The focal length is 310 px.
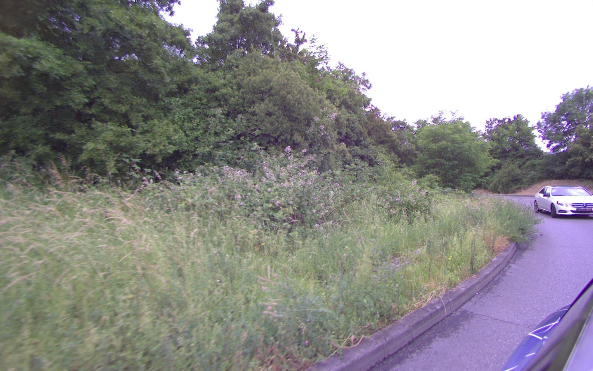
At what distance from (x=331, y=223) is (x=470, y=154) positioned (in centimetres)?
1278

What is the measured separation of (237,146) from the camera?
9.13m

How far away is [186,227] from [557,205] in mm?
17069

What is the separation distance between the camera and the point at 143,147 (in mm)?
7521

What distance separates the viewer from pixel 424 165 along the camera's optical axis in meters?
17.6

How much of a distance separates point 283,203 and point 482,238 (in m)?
4.49

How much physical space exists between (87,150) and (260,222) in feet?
15.5

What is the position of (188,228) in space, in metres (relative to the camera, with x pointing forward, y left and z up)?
(5.22, 1.77, -0.77)

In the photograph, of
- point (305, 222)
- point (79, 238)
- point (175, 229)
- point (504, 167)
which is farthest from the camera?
point (504, 167)

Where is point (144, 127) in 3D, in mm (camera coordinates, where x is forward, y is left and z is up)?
(8056, 3882, 1377)

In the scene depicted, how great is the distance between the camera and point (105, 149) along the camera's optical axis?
695 centimetres

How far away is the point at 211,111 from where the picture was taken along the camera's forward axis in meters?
9.18

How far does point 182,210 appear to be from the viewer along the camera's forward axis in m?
5.54

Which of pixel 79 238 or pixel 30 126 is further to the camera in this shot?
pixel 30 126

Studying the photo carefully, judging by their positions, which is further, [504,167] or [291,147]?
[504,167]

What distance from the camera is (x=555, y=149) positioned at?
33777 millimetres

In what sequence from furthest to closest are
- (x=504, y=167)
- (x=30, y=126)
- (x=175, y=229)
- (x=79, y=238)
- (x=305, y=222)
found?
(x=504, y=167) > (x=30, y=126) > (x=305, y=222) > (x=175, y=229) > (x=79, y=238)

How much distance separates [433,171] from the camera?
17.2 m

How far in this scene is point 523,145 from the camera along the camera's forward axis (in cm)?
4047

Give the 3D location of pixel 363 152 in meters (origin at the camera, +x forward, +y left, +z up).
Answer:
(16.94, -3.92, 1.55)

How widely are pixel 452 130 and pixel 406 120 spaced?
3.93 meters

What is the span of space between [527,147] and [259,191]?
4668 centimetres

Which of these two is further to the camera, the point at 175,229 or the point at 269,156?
the point at 269,156
